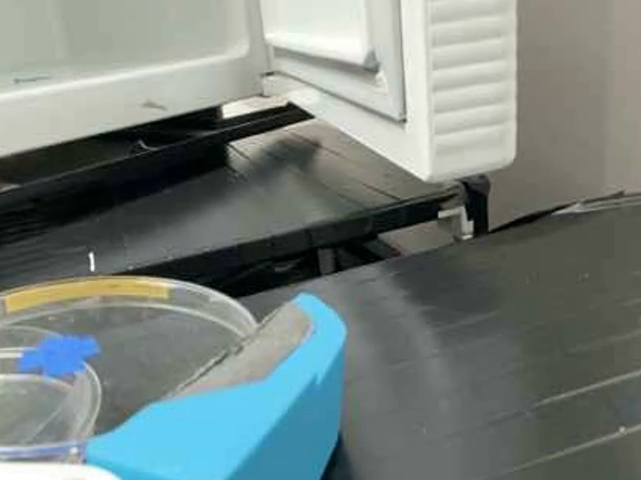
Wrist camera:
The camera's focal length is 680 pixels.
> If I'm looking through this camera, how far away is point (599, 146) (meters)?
Estimated at 0.347 meters.
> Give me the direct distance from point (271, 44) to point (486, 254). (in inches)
Looks like 11.4 inches.
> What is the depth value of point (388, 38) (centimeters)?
The camera is 26.3 centimeters from point (388, 38).
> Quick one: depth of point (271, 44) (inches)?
19.4 inches, roughly.
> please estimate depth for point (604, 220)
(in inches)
Close to 11.1 inches.
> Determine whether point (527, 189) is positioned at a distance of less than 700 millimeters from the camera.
Yes.
